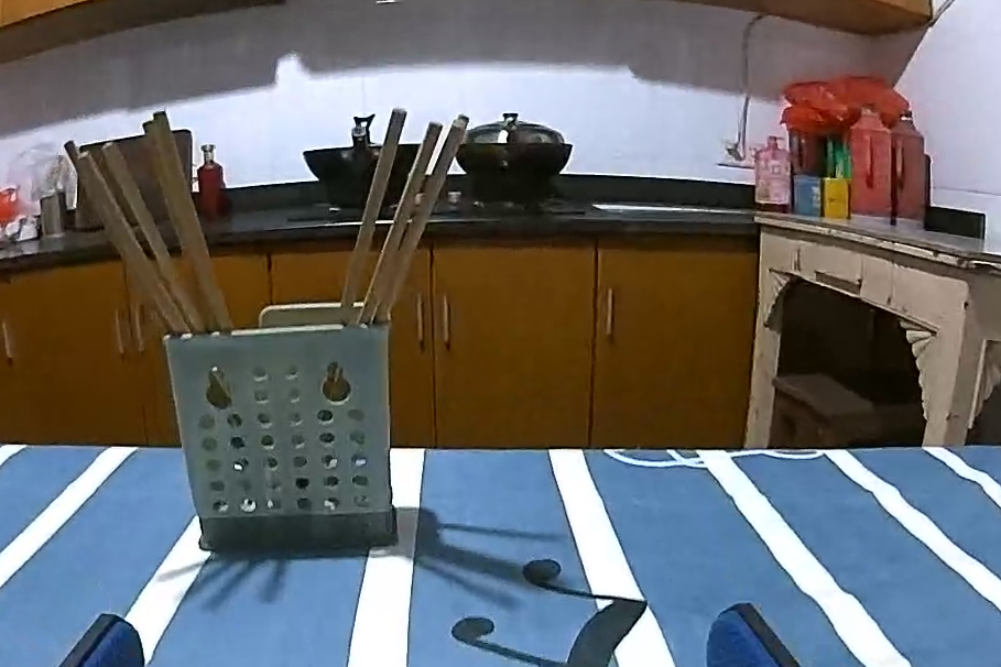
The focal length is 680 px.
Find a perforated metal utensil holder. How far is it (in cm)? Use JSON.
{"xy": [284, 408], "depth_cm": 39.2}
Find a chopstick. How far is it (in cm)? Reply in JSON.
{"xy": [181, 200], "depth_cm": 33.5}
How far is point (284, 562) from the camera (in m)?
0.41
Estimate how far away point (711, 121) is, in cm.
188.0
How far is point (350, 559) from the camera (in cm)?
41.3
